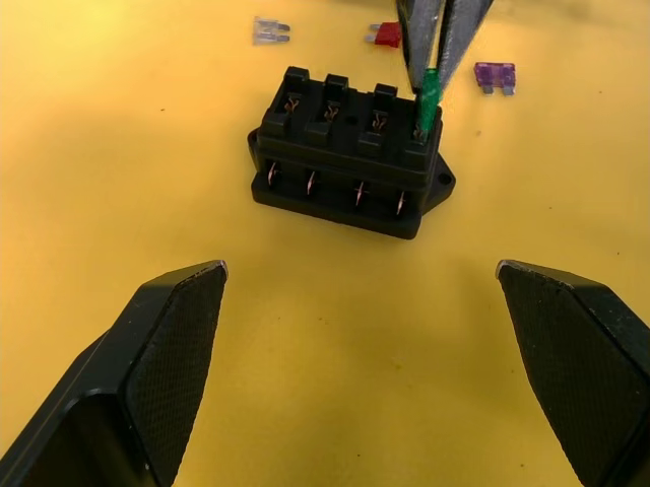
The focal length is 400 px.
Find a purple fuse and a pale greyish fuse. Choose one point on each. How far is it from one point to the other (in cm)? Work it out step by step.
Purple fuse: pixel (494, 73), depth ≈ 19.4 cm
Pale greyish fuse: pixel (271, 30), depth ≈ 21.3 cm
Gap in the image plane ≈ 11.5 cm
Depth gap = 21.3 - 19.4 = 1.9 cm
Distance = √(gap in the image plane² + depth gap²) = √(11.5² + 1.9²) = 11.7 cm
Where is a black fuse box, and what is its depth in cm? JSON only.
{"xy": [350, 167], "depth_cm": 13.9}
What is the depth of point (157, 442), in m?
0.064
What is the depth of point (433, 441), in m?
0.113
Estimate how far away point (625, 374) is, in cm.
6.0
